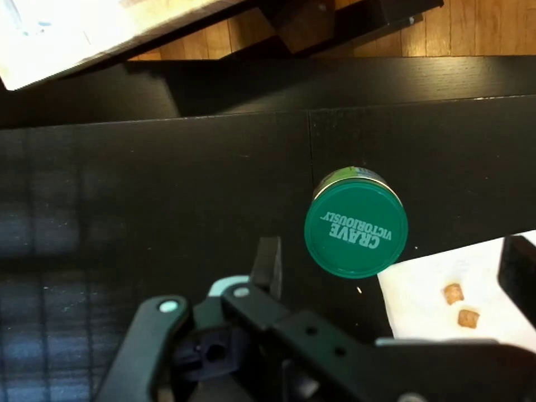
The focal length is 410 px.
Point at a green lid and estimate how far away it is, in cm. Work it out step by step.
Pixel: (355, 219)
Endpoints: (305, 228), (407, 228)
Size in pixels = 407 − 305 = 102 px
True size ≈ 8.7 cm
Distance = focal length × true size ÷ size in pixels = 410 × 8.7 ÷ 102 = 35.0 cm
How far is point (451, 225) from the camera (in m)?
0.418
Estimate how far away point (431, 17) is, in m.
1.083
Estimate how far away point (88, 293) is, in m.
0.460
